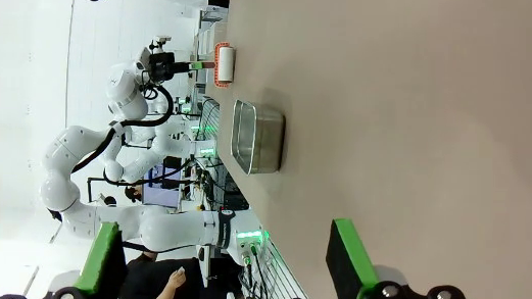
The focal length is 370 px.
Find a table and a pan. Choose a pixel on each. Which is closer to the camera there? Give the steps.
Table: at (395, 34), depth: about 33.9 cm
Pan: at (257, 137), depth: about 61.4 cm
Comparison: 33.9 < 61.4
Closer to the camera: table
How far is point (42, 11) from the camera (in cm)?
424.8
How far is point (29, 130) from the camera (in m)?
4.469
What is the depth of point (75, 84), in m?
4.568
